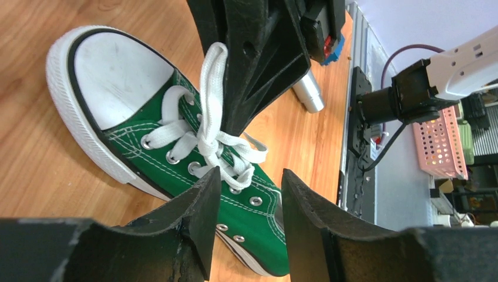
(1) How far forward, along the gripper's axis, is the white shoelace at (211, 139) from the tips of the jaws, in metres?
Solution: Roughly 0.017 metres.
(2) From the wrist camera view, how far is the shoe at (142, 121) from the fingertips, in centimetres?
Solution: Looks like 7.3 centimetres.
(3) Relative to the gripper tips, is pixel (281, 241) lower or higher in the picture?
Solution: Pixel (281, 241) is lower in the picture.
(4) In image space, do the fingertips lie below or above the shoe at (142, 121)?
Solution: In the image, the fingertips are below the shoe at (142, 121).
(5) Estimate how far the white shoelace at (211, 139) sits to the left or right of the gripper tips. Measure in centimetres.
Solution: Approximately 2.4 centimetres to the left.
